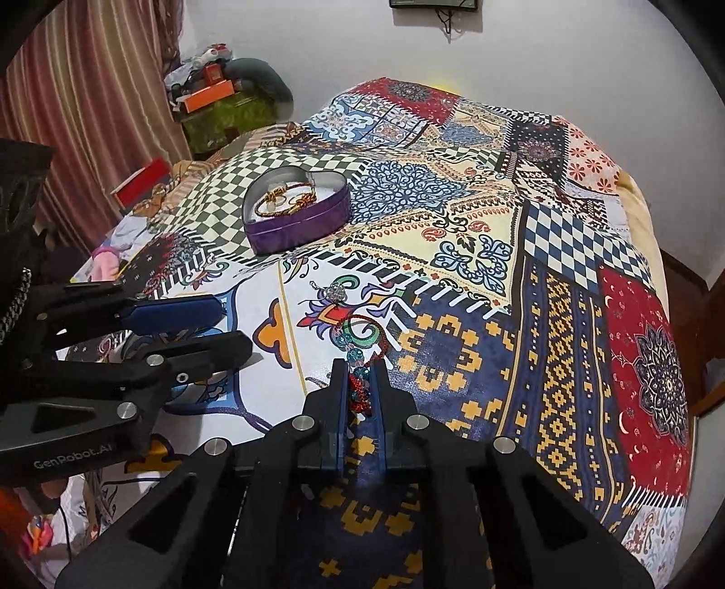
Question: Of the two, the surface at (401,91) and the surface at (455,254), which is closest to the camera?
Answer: surface at (455,254)

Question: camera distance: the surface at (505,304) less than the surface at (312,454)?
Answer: No.

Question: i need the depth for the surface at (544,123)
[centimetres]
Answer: 44.6

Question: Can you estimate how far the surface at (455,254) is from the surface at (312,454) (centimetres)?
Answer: 14.8

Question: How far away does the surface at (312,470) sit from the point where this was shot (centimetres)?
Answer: 6.2

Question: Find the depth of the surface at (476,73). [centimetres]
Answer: 87.0

